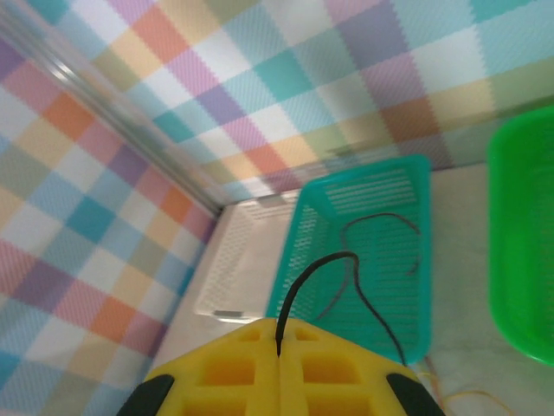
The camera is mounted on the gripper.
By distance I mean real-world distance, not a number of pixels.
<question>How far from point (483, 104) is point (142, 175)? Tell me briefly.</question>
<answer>Straight-line distance, point (142, 175) to point (483, 104): 31.3 inches.</answer>
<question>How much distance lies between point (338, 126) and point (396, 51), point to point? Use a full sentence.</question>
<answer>distance from point (338, 126) to point (396, 51) is roughly 7.4 inches</answer>
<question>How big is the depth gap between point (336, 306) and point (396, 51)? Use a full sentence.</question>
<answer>The distance from the camera to point (336, 306) exceeds that to point (396, 51) by 3.4 inches.</answer>
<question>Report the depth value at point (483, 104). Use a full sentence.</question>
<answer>Point (483, 104) lies at roughly 21.9 inches from the camera.</answer>
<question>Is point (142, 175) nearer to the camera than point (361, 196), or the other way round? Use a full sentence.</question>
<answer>Looking at point (361, 196) and point (142, 175), what sits nearer the lens is point (361, 196).</answer>
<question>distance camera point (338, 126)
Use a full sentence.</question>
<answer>Point (338, 126) sits 27.1 inches from the camera.</answer>
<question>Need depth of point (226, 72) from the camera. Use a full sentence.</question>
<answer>As far as I can tell, point (226, 72) is 26.1 inches from the camera.</answer>
